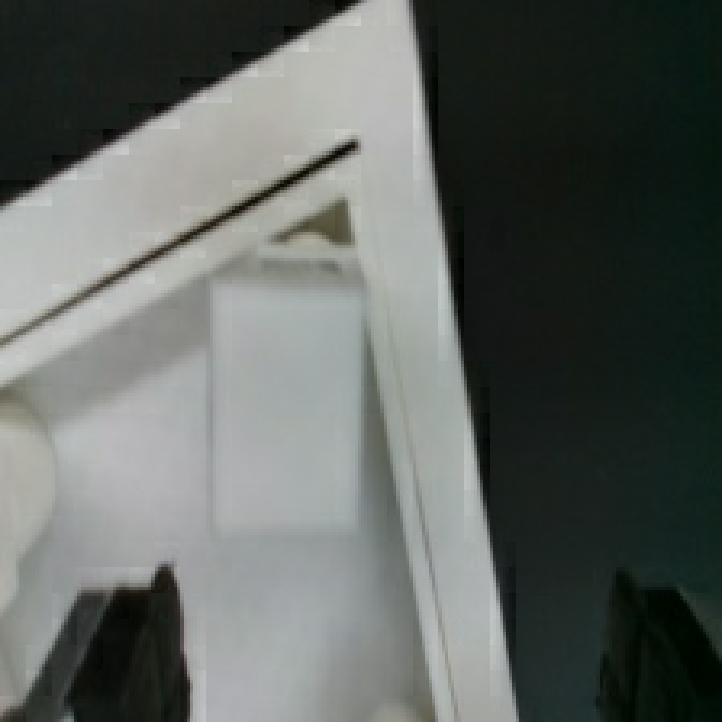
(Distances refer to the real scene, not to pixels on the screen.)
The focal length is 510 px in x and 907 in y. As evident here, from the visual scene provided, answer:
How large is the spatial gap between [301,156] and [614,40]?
120mm

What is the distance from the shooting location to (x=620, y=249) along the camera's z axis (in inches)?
7.82

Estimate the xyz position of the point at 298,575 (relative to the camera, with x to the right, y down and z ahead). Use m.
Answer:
(-0.027, 0.049, 0.202)

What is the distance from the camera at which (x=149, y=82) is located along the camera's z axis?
180mm

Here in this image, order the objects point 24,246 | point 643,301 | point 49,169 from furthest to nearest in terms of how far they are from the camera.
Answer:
point 643,301 → point 49,169 → point 24,246

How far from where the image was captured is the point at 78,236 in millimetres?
159

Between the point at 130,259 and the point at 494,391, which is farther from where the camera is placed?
the point at 494,391

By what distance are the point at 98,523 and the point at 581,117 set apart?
0.203 m

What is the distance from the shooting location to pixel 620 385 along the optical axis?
0.205 meters

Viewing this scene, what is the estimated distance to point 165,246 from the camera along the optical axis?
0.163 meters

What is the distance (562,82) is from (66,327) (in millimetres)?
178

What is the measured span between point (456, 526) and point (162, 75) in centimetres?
13.6

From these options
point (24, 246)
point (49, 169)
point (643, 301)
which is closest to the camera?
point (24, 246)

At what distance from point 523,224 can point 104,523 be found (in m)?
0.173

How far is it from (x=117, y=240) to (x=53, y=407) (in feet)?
0.189

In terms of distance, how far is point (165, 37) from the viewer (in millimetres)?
179

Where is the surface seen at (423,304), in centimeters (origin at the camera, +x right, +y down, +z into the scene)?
(1.9, -0.9, 16.8)

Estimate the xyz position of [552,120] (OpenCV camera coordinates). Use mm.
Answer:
(70, -49, 191)

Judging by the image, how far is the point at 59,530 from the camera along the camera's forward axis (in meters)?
0.194

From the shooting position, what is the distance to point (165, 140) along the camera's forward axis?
158mm

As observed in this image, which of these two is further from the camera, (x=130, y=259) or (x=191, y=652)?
(x=191, y=652)

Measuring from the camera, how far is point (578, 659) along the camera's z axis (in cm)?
21.6
